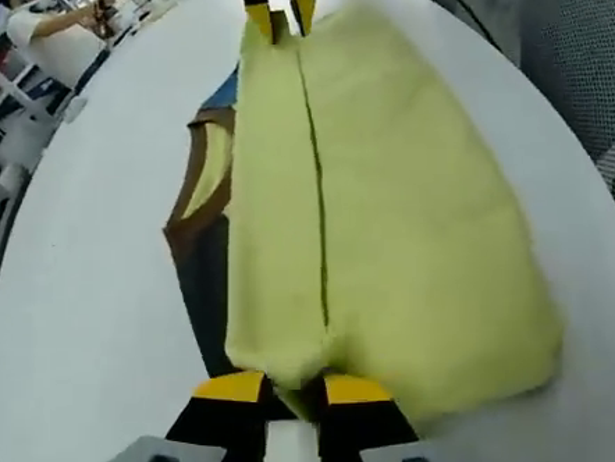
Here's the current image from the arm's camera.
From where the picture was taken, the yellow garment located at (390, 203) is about 14.8 cm away.
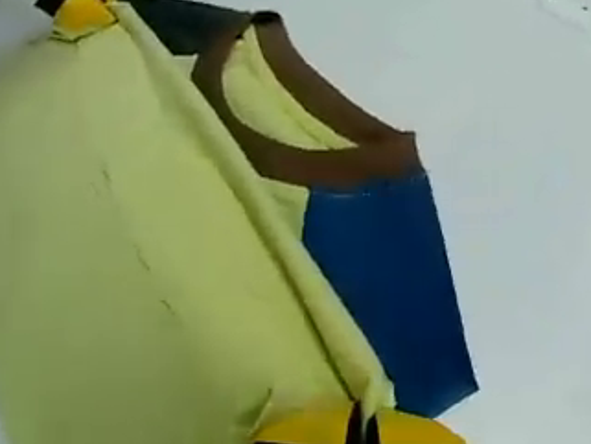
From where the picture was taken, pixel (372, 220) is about 14.5 cm away.
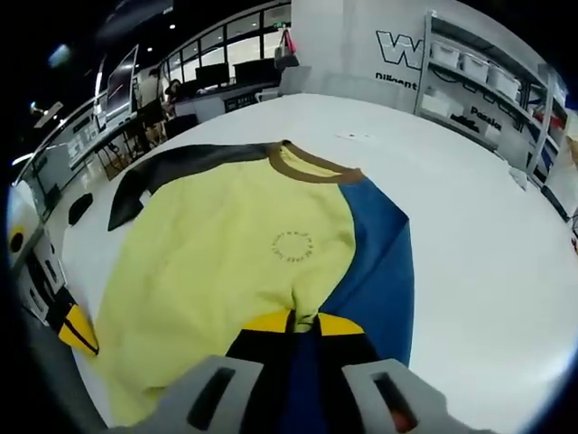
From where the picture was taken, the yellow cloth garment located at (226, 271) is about 14.2 cm away.
